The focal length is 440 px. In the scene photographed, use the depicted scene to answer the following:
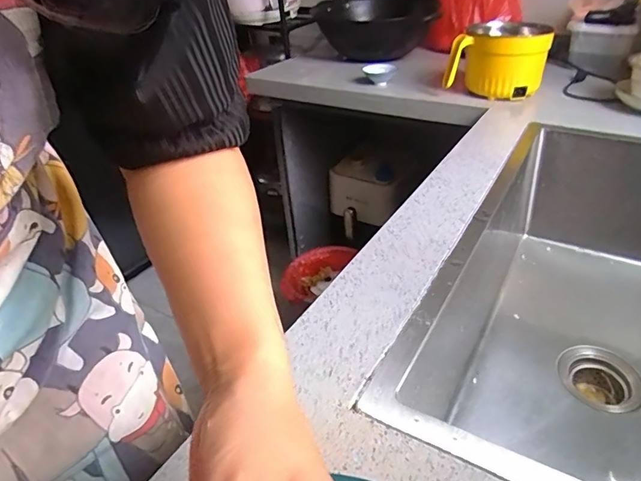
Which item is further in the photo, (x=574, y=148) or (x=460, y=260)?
(x=574, y=148)

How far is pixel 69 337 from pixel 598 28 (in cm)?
115.8

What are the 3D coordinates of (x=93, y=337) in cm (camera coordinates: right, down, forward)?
(-20.3, 8.7, 41.8)

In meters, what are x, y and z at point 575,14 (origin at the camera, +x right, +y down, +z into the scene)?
(0.638, -0.564, 1.062)

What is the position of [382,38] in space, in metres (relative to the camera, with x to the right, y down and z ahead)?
(0.162, -0.517, 1.134)

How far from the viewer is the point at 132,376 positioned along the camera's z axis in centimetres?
43.3

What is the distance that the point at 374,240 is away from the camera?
0.491 metres

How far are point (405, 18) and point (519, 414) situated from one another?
0.950 meters

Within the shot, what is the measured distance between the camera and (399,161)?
1.235 meters

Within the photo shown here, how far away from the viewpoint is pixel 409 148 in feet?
3.924

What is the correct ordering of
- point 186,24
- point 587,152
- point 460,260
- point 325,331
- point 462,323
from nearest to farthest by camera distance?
point 186,24
point 325,331
point 460,260
point 462,323
point 587,152

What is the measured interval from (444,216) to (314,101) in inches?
24.58

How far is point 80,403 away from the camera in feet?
1.323

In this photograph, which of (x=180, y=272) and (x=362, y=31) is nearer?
(x=180, y=272)

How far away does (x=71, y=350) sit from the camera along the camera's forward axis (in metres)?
0.401

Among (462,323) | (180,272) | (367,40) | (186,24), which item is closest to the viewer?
(186,24)

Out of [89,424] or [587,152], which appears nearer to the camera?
[89,424]

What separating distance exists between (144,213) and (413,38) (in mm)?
973

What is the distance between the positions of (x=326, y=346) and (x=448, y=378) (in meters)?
0.280

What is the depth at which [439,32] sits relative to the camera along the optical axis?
116.7 centimetres

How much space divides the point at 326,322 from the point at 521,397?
324mm

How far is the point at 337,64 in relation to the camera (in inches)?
47.66

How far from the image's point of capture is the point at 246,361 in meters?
0.218
